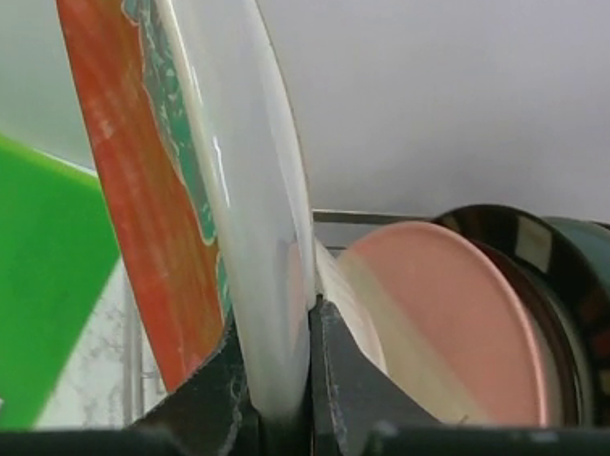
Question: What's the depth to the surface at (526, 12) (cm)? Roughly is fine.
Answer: Roughly 34 centimeters

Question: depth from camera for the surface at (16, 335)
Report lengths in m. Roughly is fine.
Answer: Roughly 0.43 meters

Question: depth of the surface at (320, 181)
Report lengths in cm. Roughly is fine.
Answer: Roughly 48 centimeters

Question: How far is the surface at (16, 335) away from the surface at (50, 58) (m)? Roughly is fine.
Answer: Roughly 0.19 meters

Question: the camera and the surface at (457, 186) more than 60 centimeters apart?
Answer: Nope

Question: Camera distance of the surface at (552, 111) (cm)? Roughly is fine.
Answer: Roughly 39 centimeters

